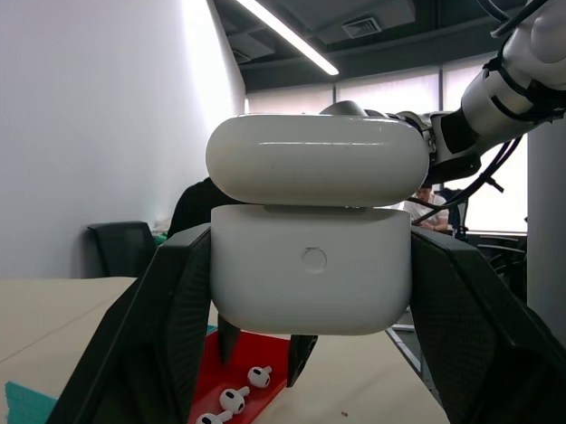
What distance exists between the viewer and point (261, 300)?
0.081m

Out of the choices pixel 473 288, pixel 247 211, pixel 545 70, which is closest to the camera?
pixel 473 288

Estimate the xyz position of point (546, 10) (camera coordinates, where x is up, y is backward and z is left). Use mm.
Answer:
(140, -245, -182)

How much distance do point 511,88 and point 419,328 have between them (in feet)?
0.940

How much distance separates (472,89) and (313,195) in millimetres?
322

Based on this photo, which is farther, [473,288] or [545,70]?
[545,70]

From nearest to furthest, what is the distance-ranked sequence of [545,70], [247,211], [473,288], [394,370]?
[473,288], [247,211], [545,70], [394,370]

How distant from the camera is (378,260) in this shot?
82 millimetres

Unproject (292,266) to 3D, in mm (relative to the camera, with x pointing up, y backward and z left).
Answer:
(-12, -82, -2)

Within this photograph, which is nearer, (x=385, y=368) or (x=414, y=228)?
(x=414, y=228)

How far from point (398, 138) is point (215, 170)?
0.136ft

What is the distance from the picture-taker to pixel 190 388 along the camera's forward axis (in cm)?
7.2

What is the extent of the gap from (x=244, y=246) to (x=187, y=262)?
0.051ft

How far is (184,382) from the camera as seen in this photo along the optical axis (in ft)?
0.226

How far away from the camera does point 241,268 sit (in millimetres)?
83

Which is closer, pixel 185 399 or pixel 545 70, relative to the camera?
pixel 185 399

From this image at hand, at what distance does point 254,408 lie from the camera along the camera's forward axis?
271 millimetres

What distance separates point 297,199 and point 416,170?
27 mm

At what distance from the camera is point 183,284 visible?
0.069m

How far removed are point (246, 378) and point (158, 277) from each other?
278mm

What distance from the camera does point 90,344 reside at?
6.1 centimetres

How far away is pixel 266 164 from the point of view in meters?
0.078

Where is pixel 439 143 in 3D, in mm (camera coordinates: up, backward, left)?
(69, -354, -156)
